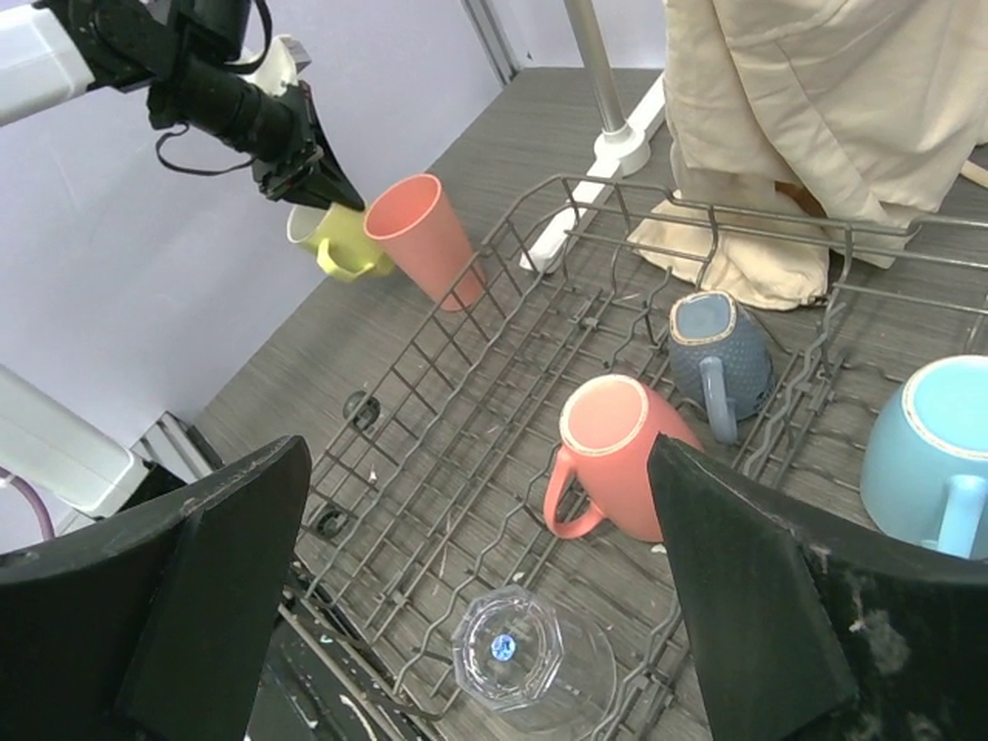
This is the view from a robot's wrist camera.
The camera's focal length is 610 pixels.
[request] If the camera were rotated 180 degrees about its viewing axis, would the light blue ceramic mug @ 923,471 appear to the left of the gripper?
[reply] yes
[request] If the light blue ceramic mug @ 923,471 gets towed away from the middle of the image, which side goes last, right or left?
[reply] left
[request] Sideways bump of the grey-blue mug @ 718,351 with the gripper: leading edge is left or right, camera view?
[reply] right
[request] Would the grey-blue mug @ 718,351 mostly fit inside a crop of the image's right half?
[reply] yes
